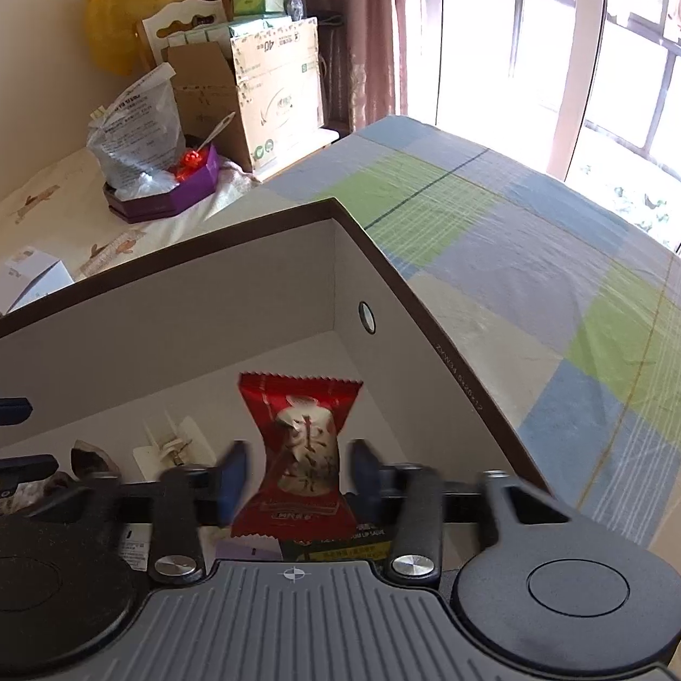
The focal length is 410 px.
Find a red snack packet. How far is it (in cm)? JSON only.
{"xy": [299, 415], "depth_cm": 13.9}
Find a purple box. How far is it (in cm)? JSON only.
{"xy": [166, 205], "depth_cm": 88.5}
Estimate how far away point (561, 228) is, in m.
0.365
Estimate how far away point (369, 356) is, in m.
0.253
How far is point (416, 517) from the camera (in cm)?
7.4
